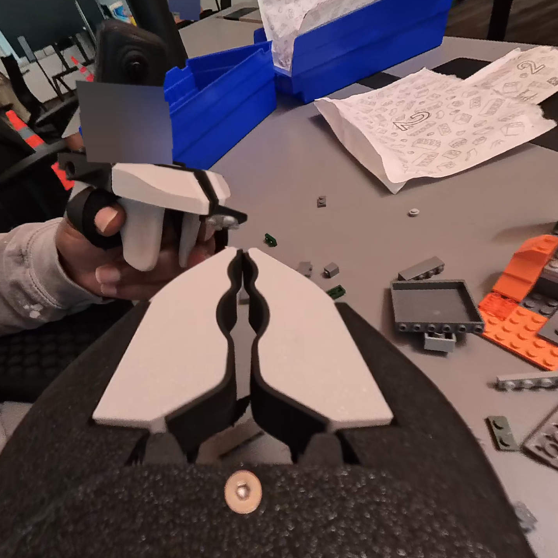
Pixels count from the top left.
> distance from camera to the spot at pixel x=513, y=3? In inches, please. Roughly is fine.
110 inches.
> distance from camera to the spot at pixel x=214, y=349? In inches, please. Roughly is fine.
3 inches.
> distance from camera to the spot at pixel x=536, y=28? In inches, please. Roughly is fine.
91 inches.
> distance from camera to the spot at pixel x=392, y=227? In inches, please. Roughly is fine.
12 inches.
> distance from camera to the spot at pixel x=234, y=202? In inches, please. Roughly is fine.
16 inches.
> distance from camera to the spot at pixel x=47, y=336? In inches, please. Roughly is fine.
11 inches.
